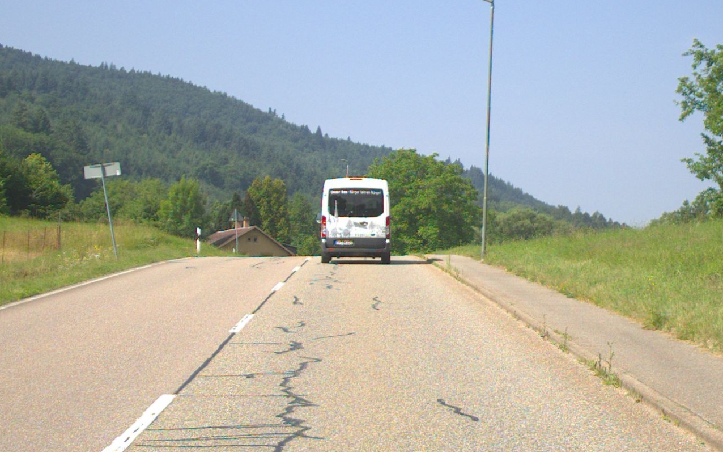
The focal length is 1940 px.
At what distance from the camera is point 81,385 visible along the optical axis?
17.2 meters

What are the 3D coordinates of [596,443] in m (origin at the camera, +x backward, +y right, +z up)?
(-12.84, 1.56, -1.43)

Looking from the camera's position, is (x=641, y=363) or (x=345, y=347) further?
(x=345, y=347)

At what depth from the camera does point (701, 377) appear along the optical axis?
17.0 m

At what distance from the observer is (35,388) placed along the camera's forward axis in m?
17.1

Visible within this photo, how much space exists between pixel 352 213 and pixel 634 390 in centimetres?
3854

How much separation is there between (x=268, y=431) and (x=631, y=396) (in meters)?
3.75

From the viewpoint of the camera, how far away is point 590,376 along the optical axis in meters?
18.0

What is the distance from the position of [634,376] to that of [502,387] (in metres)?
1.20

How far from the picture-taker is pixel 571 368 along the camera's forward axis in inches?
744

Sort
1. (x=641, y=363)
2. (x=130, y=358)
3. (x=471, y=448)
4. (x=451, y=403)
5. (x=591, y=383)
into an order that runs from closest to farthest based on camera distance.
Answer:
(x=471, y=448)
(x=451, y=403)
(x=591, y=383)
(x=641, y=363)
(x=130, y=358)

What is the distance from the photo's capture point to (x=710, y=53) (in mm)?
53882

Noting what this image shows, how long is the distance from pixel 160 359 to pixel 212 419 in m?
5.43

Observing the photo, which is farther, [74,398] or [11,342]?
[11,342]

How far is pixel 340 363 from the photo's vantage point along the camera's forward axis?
64.2 feet

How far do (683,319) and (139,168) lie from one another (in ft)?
105

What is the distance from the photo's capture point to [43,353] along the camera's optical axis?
2086 cm

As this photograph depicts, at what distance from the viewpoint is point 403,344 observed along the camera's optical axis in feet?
72.9

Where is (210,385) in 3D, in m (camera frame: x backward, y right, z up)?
(-17.29, -1.34, -1.40)

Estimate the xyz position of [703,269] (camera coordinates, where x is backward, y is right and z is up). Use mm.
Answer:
(-28416, 5021, -635)

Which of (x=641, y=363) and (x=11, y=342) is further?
(x=11, y=342)

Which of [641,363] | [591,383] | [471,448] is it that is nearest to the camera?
[471,448]

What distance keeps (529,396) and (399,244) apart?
38.4 m
